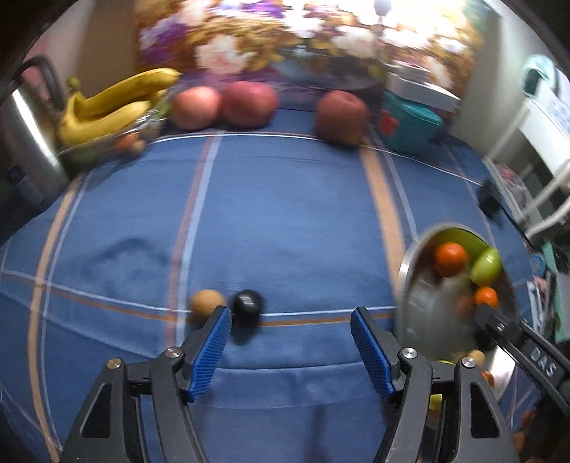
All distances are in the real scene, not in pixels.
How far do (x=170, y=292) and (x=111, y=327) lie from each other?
0.239 feet

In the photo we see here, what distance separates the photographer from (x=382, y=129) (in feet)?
0.95

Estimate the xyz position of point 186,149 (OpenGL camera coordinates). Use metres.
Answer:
(-0.131, 0.130, -0.236)

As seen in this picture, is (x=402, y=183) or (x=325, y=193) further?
(x=402, y=183)

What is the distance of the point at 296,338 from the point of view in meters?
0.16

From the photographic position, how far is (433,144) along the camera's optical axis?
1.083 ft

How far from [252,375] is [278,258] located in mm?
101

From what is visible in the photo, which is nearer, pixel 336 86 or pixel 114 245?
pixel 114 245

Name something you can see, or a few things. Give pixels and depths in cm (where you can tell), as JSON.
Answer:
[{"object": "small tan fruit", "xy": [207, 303], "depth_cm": 14.8}, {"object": "steel kettle", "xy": [25, 135]}, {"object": "bowl", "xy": [406, 285], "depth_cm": 15.8}, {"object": "dark plum", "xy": [247, 303], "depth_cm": 15.2}]

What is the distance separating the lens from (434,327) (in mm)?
177

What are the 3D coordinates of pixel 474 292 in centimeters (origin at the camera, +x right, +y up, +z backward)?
(23.7, -5.4, -20.0)

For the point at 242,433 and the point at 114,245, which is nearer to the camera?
the point at 242,433

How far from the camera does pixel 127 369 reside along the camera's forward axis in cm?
6.1

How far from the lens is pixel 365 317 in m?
0.10

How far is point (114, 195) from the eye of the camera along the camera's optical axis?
197 mm

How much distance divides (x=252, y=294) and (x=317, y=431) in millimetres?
126

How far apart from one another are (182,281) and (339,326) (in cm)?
13.8

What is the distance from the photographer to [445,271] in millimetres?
188
